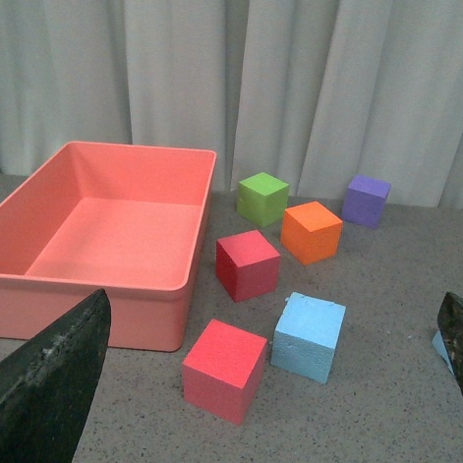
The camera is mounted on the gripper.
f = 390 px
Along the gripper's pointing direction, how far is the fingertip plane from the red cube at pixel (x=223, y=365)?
About 6.3 in
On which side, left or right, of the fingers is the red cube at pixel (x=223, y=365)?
Left
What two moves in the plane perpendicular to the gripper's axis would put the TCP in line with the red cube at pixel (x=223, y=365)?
Left 0.8 in; down 8.1 in
